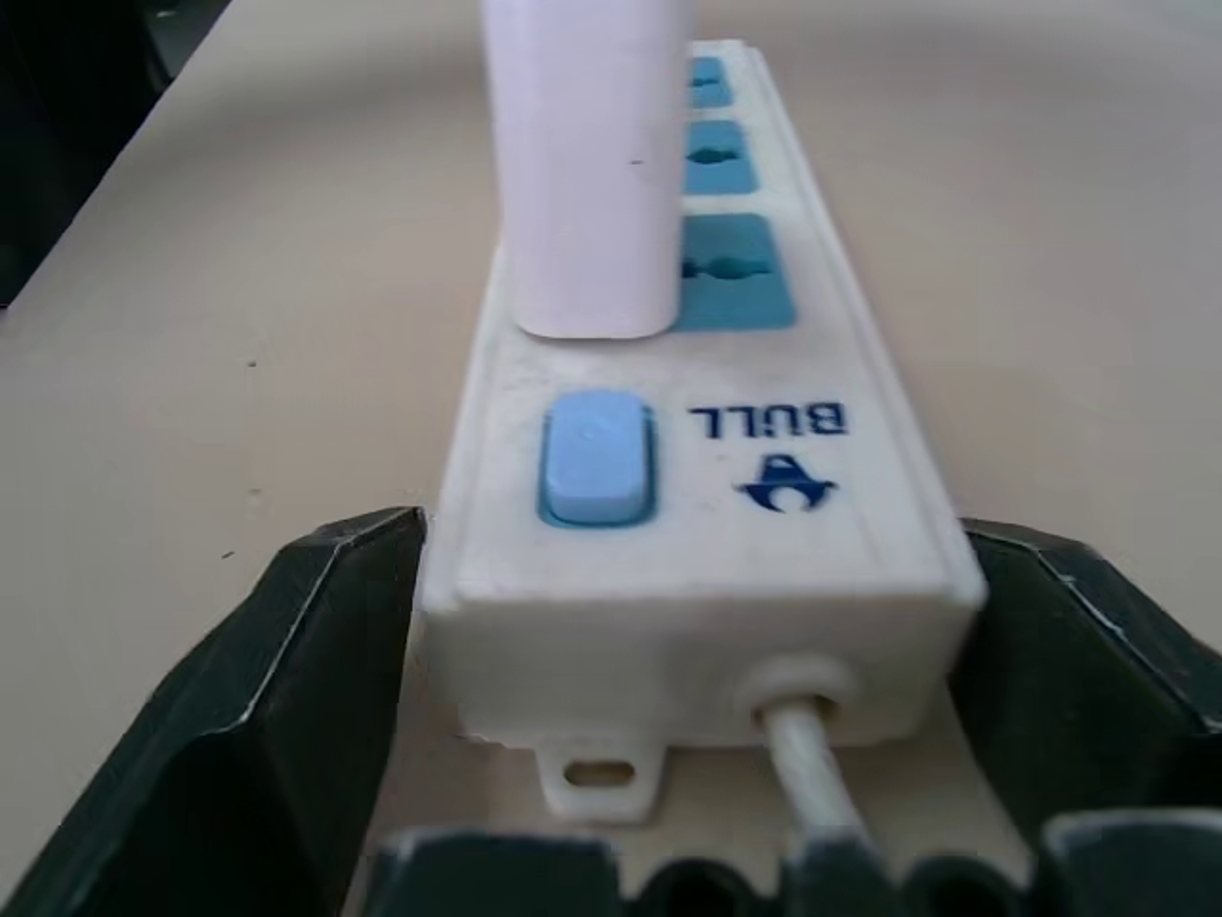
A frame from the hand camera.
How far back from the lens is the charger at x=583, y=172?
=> 89 millimetres
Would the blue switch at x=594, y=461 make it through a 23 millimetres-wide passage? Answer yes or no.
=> yes
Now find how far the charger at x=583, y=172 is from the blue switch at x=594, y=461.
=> 35 millimetres
